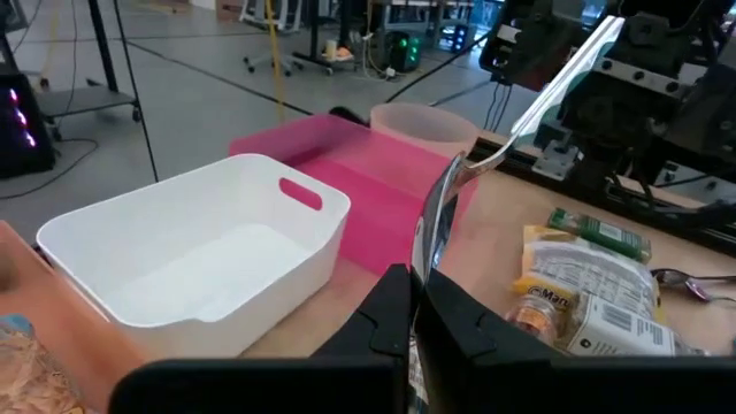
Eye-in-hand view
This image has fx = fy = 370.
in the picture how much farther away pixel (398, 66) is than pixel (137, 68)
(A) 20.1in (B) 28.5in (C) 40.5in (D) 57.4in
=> (C) 40.5in
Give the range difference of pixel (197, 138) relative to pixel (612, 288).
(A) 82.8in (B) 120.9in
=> (A) 82.8in
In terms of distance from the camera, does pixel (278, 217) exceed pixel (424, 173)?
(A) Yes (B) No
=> (B) No
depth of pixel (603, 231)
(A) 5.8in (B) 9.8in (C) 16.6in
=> (C) 16.6in
